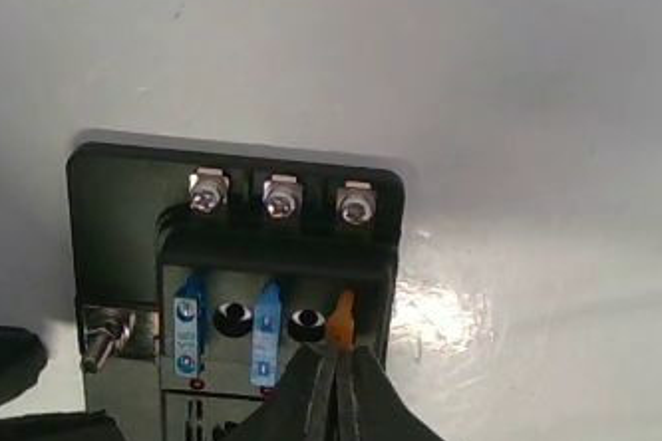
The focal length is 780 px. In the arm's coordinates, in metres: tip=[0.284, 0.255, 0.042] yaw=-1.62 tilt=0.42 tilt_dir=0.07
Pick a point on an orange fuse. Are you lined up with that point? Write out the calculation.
Orange fuse: at (344, 314)
Going straight down, the gripper lands at: (325, 326)
Offset right in the picture ≈ 0.004 m
Offset up in the picture ≈ 0.004 m
Picture right, in the arm's axes = (cos(yaw), sin(yaw)) = (cos(-1.62), sin(-1.62)) = (-0.049, -0.999)
Picture up, in the arm's axes = (-sin(yaw), cos(yaw)) = (0.999, -0.049)
Move = offset right * picture right + offset up * picture up = 0.004 * (-0.049, -0.999) + 0.004 * (0.999, -0.049) = (0.004, -0.004) m
Goal = tip + move = (0.284, 0.255) + (0.004, -0.004) = (0.288, 0.251) m
Length of the move = sqrt(0.004^2 + (-0.004)^2) = 0.006 m
Lined up (within 0.02 m)? 0.006 < 0.02, so yes
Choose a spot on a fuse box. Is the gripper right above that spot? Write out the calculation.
Fuse box: at (233, 213)
Going straight down, the gripper lands at: (325, 326)
Offset right in the picture ≈ -0.020 m
Offset up in the picture ≈ 0.019 m
Picture right, in the arm's axes = (cos(yaw), sin(yaw)) = (cos(-1.62), sin(-1.62)) = (-0.049, -0.999)
Picture up, in the arm's axes = (-sin(yaw), cos(yaw)) = (0.999, -0.049)
Move = offset right * picture right + offset up * picture up = -0.020 * (-0.049, -0.999) + 0.019 * (0.999, -0.049) = (0.020, 0.019) m
Goal = tip + move = (0.284, 0.255) + (0.020, 0.019) = (0.304, 0.274) m
Length of the move = sqrt(0.020^2 + 0.019^2) = 0.028 m
Lined up (within 0.02 m)? 0.028 >= 0.02, so no
